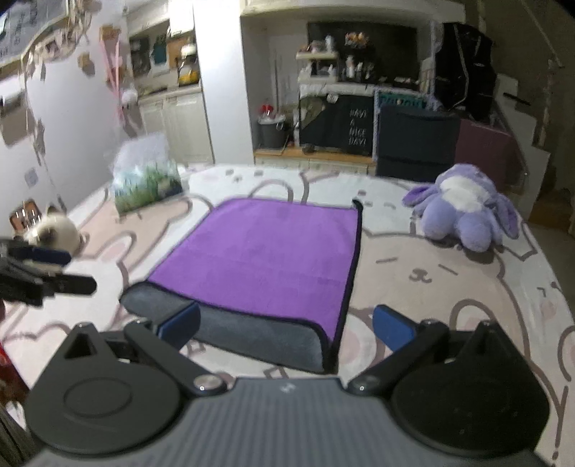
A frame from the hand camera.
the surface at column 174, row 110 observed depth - 218.6 cm.
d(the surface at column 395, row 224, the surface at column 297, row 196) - 20.6 cm.
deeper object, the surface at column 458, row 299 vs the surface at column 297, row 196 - The surface at column 297, row 196.
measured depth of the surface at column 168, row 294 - 33.3 cm.
